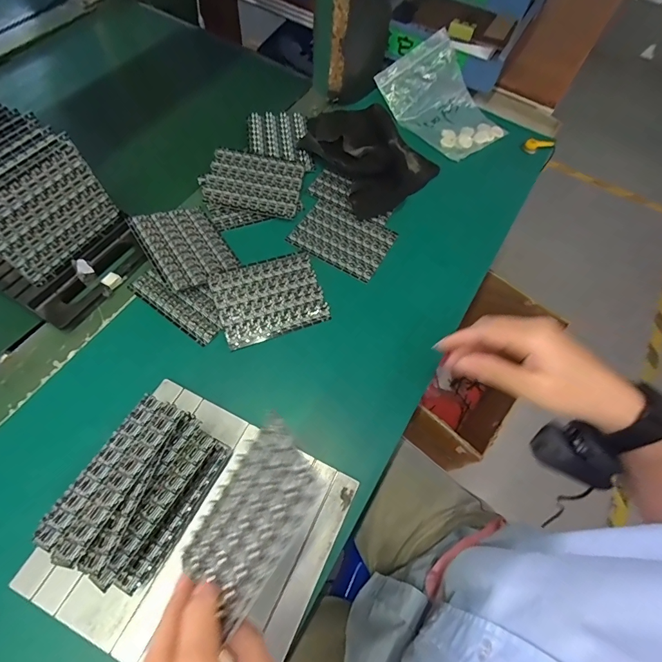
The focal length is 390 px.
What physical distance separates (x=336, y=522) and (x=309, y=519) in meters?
0.022

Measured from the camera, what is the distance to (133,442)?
27.8 cm

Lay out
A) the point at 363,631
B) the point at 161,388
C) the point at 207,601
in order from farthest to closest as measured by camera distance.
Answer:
1. the point at 363,631
2. the point at 161,388
3. the point at 207,601

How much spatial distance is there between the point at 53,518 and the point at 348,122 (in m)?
0.541

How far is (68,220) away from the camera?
38.2 cm

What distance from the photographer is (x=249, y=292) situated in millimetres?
405

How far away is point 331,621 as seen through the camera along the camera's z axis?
47.3 cm

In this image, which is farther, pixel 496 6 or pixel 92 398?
pixel 496 6

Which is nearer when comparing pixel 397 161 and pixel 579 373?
pixel 579 373

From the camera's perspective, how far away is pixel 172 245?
1.360 feet

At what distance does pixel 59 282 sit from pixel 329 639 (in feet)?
1.632

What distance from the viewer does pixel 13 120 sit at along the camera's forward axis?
367 mm

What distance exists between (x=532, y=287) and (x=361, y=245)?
1498 millimetres

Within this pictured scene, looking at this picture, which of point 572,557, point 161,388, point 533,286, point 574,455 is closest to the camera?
point 572,557

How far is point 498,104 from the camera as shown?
62.2 cm

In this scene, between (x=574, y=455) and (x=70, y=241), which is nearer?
(x=574, y=455)

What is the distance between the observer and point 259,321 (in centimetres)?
39.9

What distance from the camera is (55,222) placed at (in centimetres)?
37.2

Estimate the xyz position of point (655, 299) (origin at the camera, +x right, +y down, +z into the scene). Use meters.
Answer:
(1.236, -0.119, 1.476)

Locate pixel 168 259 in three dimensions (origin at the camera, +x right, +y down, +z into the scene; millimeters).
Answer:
(-169, -74, 403)

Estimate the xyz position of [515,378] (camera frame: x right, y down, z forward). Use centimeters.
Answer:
(14.0, 3.6, 29.5)

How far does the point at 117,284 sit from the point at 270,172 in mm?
222

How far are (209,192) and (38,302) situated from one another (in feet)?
0.701
